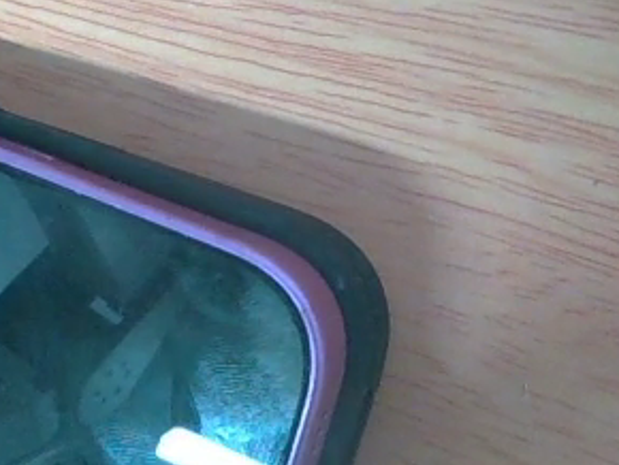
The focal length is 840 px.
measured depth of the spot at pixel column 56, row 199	10.0 cm
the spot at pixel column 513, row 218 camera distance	9.2 cm
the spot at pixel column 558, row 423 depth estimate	9.3 cm
